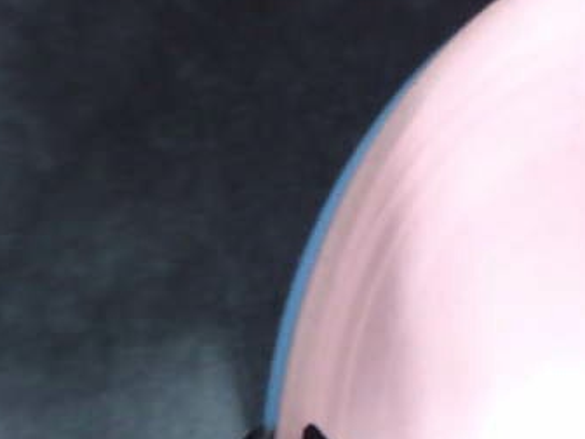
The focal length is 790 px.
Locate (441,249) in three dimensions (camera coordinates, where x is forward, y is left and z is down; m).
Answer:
(0.157, -0.030, 0.006)

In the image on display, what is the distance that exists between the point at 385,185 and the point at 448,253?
0.075ft

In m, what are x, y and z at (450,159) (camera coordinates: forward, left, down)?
(0.154, -0.031, -0.012)

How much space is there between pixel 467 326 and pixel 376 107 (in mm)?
49

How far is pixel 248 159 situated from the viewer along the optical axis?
158 mm

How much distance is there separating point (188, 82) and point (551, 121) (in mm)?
74

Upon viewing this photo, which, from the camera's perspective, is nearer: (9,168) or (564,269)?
(9,168)

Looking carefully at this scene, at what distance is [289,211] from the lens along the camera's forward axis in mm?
159

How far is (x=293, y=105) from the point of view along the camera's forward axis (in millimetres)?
161

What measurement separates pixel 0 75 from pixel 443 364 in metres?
0.10

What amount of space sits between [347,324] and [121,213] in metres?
0.05

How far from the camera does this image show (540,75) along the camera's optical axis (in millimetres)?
160

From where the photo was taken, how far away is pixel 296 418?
131 millimetres

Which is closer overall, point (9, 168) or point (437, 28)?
point (9, 168)

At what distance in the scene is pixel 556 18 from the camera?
155mm

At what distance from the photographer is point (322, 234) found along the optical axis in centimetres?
13.3

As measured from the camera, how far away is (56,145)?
0.15m

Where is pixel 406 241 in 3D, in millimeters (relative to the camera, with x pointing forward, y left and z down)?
(153, -22, 4)

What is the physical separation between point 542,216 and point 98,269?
3.58 inches

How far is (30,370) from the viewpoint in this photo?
0.14 metres
